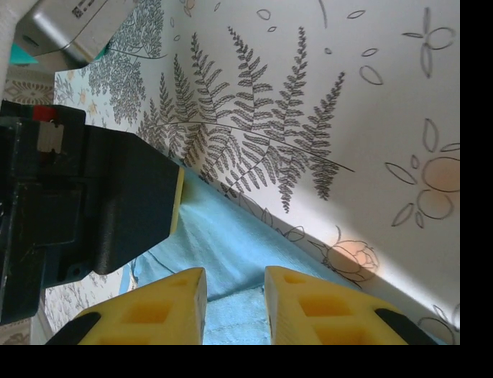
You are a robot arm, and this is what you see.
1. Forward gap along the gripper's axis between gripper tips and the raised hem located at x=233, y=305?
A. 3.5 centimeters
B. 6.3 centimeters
A
